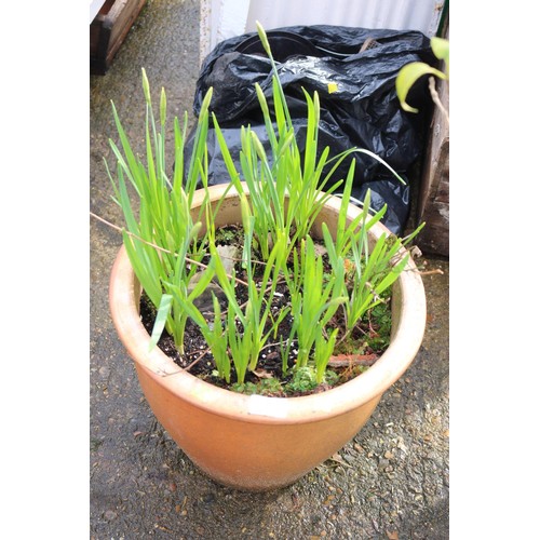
What's nearer the camera in this picture, the terracotta pot at [257, 419] or the black bin liner? That's the terracotta pot.
Can you estimate how wide the terracotta pot at [257, 419] actually is? Something like 36 centimeters.
The glazed pot rim width? I'd estimate 35 centimeters.
Any idea how far the black bin liner at [340, 109] is from the glazed pot rim at [262, 403]? It's about 73 centimeters.
